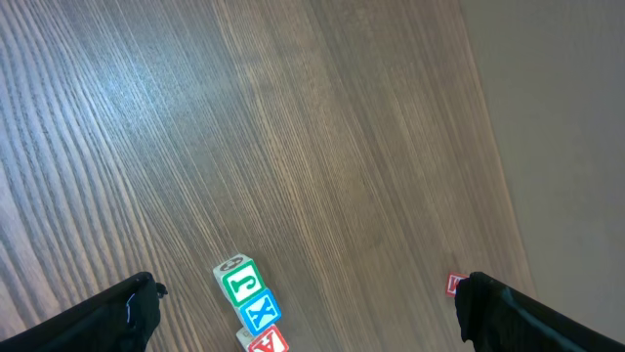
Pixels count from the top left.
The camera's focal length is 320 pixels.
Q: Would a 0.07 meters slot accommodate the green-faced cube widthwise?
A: yep
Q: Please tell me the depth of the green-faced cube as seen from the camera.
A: approximately 0.258 meters
